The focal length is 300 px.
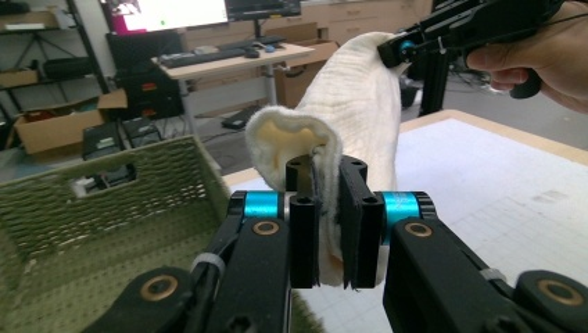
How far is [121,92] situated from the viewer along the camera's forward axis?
98.59 inches

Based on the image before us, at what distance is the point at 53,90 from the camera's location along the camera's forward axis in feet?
8.42

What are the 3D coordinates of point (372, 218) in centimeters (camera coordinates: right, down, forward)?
(2.0, 1.3, 7.7)

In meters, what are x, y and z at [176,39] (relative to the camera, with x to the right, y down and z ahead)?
(-0.683, -0.739, 1.741)

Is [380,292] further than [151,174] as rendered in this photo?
No

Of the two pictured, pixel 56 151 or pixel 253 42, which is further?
pixel 56 151

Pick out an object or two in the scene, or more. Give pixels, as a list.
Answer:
- cloth (347, 118)

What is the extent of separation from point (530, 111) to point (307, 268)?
294.1 centimetres

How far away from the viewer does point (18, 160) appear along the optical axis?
7.371 feet

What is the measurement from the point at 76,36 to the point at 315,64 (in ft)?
6.60

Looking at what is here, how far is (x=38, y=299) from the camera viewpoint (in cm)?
35.5

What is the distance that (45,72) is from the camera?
7.767 feet

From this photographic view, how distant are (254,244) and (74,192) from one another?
44.8cm

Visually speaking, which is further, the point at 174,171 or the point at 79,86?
the point at 79,86

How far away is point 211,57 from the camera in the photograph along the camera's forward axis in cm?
161.2

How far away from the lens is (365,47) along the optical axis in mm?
284

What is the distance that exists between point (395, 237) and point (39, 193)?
47.4 centimetres

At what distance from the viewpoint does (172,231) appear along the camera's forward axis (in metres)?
0.44
